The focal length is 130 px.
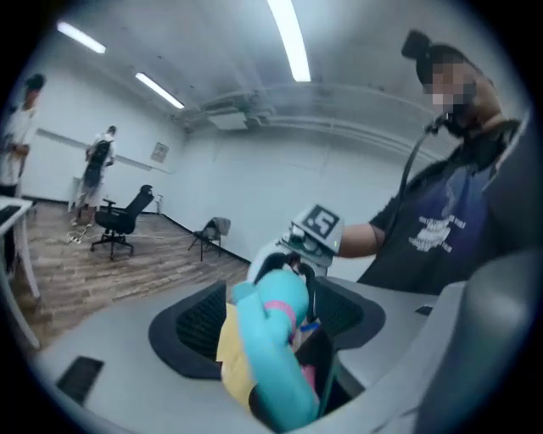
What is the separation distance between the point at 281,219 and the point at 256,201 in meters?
0.69

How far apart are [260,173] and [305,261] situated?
111.56 inches

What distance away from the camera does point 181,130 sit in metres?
3.56

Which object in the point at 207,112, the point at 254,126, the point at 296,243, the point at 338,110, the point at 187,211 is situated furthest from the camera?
the point at 187,211

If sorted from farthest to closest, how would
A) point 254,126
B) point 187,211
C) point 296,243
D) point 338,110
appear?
point 187,211 → point 254,126 → point 338,110 → point 296,243

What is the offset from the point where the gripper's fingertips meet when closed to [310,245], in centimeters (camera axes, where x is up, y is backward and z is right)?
(0.1, -10.2, 5.8)

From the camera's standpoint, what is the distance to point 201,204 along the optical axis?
3.33 m

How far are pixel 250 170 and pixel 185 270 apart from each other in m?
2.44

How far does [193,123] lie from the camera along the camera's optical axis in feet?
11.20

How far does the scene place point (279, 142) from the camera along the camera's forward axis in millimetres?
2743

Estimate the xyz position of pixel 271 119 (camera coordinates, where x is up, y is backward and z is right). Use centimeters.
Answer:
(191.5, -224.3, 0.7)

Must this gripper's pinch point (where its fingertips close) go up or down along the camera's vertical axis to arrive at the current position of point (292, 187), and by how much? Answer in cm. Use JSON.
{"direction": "up", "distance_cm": 60.7}

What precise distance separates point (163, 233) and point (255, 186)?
8.632 feet

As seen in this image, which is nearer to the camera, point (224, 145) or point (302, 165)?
point (302, 165)

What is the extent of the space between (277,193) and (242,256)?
1.62m

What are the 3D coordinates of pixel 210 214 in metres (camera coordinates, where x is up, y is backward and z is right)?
(0.019, -3.191, -1.595)

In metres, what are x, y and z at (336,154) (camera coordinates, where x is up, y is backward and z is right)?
(1.229, -2.320, 1.322)

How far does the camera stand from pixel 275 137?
9.140 feet

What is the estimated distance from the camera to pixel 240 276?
2152mm

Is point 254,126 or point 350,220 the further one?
point 254,126

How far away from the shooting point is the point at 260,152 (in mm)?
2873

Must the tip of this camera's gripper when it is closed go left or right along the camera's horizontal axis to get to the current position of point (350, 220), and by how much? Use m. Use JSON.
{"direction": "right", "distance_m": 1.469}

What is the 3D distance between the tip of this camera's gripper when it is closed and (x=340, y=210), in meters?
2.50

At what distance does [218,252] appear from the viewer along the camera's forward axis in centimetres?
285.6

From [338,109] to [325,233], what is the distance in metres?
3.19

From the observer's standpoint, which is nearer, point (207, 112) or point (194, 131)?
point (207, 112)

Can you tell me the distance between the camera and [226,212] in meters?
3.03
